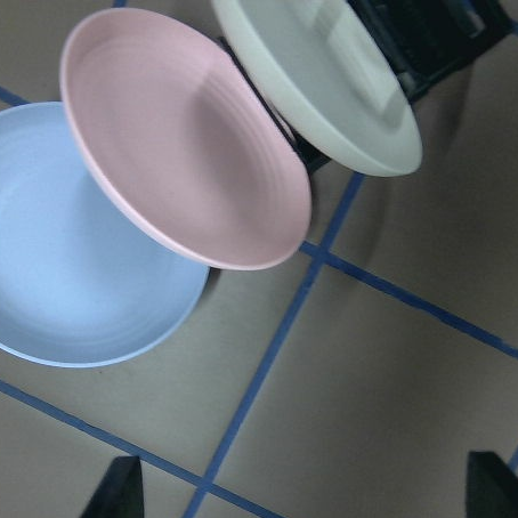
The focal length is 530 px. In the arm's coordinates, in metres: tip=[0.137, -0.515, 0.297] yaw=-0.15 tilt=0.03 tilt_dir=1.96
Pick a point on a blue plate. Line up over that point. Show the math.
Blue plate: pixel (37, 261)
Going straight down, the gripper lands at: (281, 309)
Offset right in the picture ≈ -0.196 m
Offset up in the picture ≈ 0.049 m
Picture right, in the arm's axes = (cos(yaw), sin(yaw)) = (cos(-0.15), sin(-0.15)) = (0.989, -0.149)
Picture up, in the arm's axes = (-sin(yaw), cos(yaw)) = (0.149, 0.989)
Move = offset right × picture right + offset up × picture up = -0.196 × (0.989, -0.149) + 0.049 × (0.149, 0.989) = (-0.187, 0.078) m
New position = tip + move = (0.137, -0.515) + (-0.187, 0.078) = (-0.050, -0.437) m
Distance to move = √((-0.187)² + 0.078²) = 0.203 m
Lined up already (within 0.02 m)? 0.203 ≥ 0.02, so no
